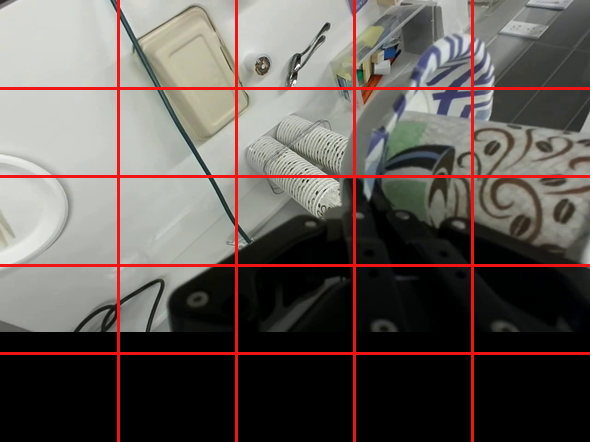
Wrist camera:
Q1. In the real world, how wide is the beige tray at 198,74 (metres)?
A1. 0.141

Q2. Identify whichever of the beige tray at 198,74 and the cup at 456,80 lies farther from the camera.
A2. beige tray

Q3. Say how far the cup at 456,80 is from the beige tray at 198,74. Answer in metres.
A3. 0.504

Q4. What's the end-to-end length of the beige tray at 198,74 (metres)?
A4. 0.216

